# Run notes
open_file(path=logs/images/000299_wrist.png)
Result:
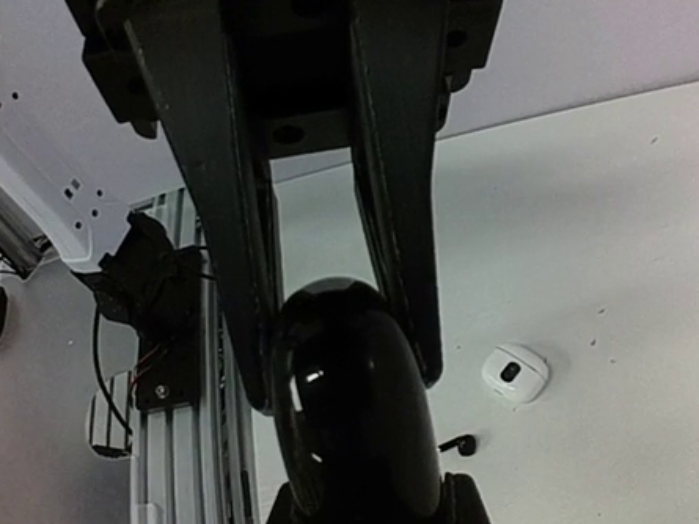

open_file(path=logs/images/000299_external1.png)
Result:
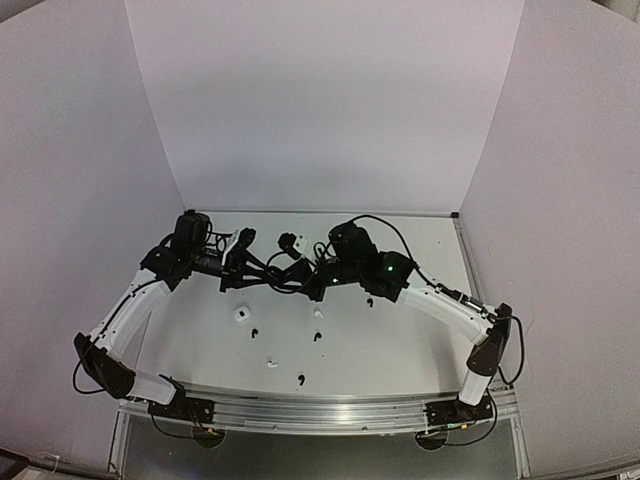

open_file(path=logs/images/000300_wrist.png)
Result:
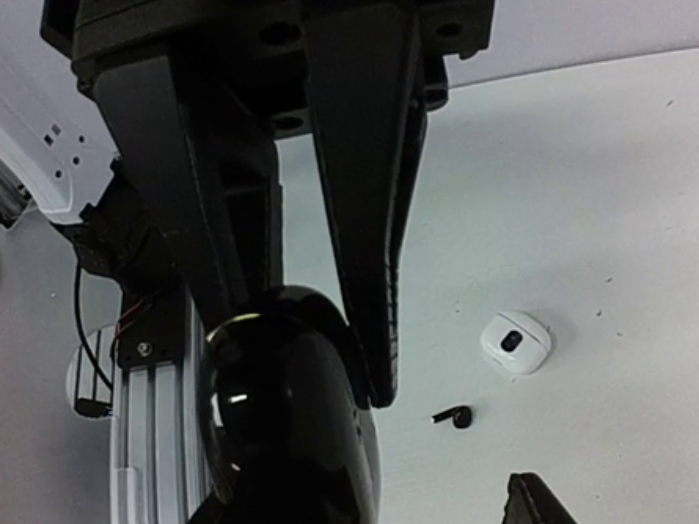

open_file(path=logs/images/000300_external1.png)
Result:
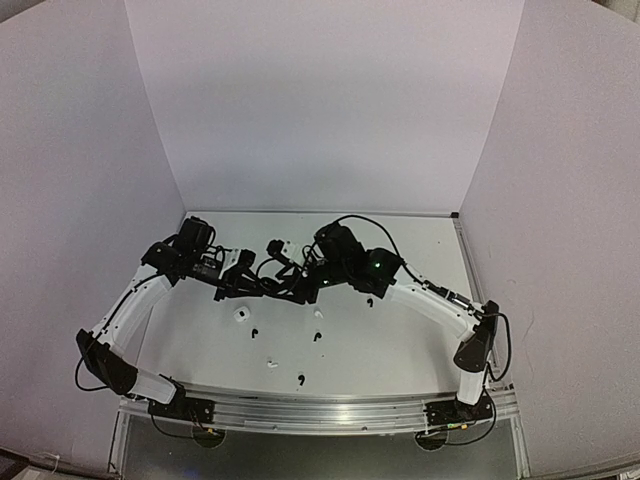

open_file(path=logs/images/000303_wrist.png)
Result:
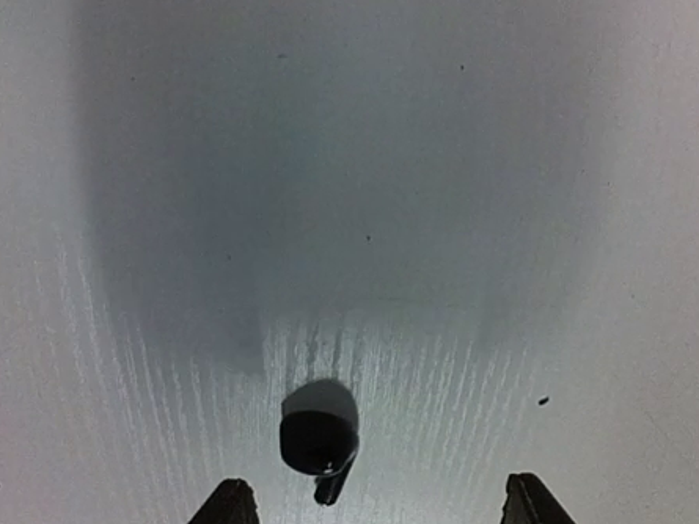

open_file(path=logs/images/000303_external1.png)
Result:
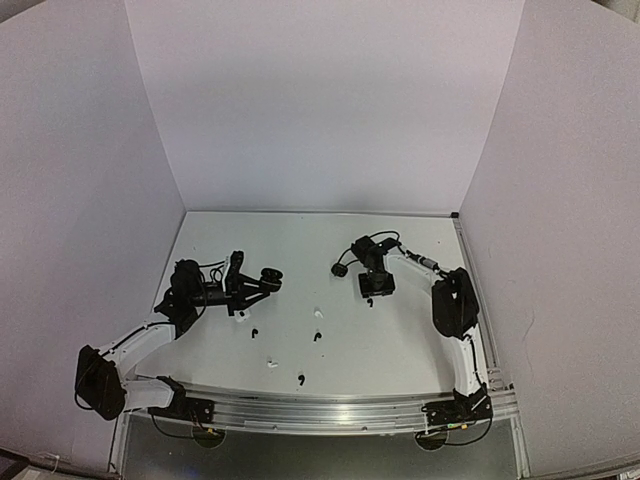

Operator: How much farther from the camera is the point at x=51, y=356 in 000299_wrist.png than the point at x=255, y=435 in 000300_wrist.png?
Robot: 51.2 centimeters
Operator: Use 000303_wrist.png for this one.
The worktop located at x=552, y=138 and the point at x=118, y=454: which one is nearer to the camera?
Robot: the worktop located at x=552, y=138
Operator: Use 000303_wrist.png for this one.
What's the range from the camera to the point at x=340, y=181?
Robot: 10.5 centimeters
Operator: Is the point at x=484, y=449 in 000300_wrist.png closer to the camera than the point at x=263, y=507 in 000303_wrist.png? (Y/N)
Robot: N
